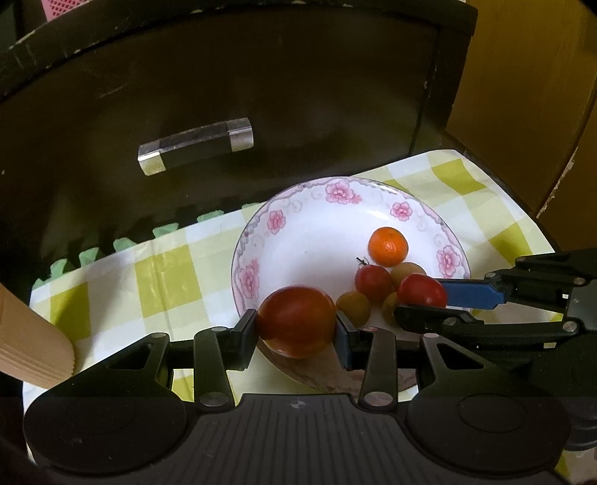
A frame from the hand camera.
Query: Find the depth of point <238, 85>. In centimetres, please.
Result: 17.6 cm
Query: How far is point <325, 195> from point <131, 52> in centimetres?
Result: 19.8 cm
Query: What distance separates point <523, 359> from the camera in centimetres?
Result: 7.4 cm
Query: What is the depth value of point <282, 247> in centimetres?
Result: 22.7 cm
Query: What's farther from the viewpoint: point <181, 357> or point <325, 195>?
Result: point <325, 195>
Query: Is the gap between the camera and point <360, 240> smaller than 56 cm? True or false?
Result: true
